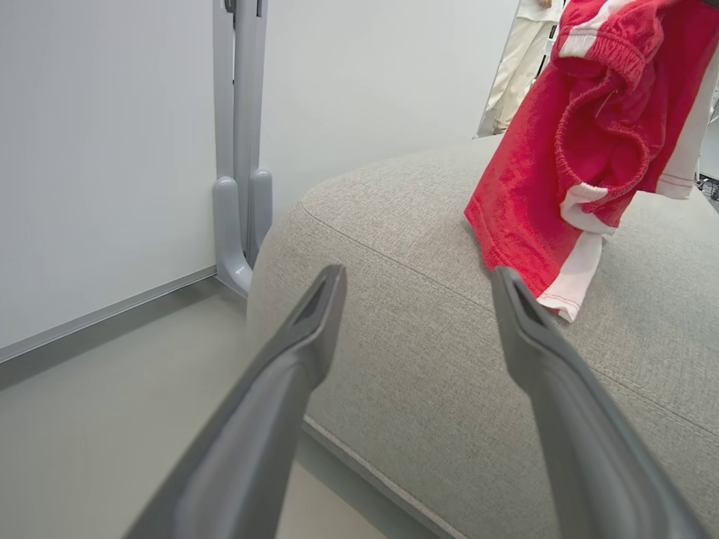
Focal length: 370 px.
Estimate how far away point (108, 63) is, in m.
0.37
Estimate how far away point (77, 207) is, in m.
0.41
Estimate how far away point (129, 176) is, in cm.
44.1
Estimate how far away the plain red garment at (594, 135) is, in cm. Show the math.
True size: about 14.2 cm
Opposite edges: (524, 101), (689, 183)
Apparent size = sqrt((689 - 524)^2 + (183 - 101)^2) = 184 px
Depth = focal length * true size / apparent size = 370 * 14.2 / 184 = 28.6 cm
